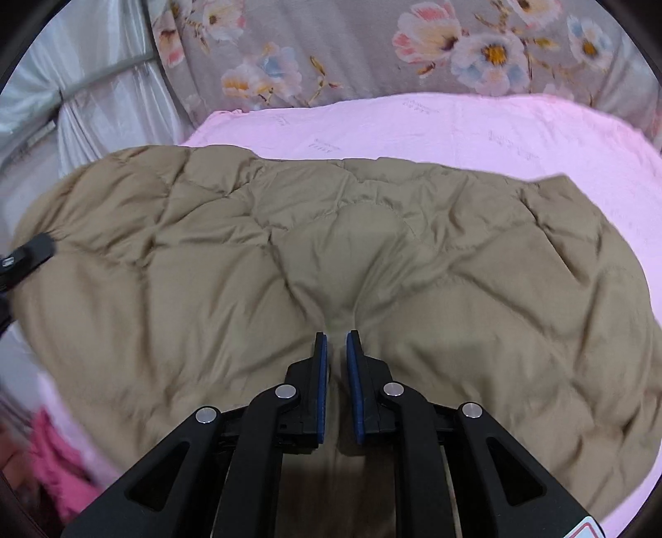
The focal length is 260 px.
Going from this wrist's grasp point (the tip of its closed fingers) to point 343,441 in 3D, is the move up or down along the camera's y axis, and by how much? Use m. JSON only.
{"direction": "down", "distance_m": 0.029}

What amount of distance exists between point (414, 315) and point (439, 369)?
29 millimetres

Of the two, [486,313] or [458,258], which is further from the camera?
[458,258]

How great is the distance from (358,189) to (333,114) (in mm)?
515

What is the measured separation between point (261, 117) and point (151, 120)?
1.148 feet

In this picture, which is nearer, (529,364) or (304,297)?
(529,364)

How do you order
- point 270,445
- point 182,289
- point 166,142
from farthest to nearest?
point 166,142
point 182,289
point 270,445

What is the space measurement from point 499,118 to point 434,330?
530mm

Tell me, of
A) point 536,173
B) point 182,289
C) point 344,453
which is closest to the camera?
point 344,453

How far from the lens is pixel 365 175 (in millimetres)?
192

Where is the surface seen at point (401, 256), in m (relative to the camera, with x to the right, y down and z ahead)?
(0.038, -0.012, 0.137)

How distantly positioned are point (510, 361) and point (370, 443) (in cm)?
7.4

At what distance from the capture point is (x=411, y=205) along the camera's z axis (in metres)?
0.165

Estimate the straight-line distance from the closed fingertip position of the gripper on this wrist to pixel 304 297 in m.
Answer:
0.032

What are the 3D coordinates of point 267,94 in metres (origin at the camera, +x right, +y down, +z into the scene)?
(-0.204, -0.572, 0.628)

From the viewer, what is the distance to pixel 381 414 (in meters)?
0.068

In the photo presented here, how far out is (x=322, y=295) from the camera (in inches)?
5.24

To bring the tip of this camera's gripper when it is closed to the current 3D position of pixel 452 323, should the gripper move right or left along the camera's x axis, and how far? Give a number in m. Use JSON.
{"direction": "right", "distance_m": 0.054}

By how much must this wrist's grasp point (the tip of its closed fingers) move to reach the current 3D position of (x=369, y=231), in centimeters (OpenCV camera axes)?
(2.0, -6.4, 1.7)

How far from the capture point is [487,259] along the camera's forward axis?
12.8 centimetres

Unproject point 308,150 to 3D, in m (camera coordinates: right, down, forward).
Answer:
(-0.047, -0.252, 0.457)

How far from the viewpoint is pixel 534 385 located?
0.080m

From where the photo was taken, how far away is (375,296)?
0.129m

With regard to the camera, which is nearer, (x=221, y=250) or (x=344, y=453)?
(x=344, y=453)

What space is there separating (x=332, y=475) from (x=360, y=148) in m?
0.454

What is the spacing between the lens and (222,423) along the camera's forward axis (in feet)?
0.204

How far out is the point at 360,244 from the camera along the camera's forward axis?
0.142m
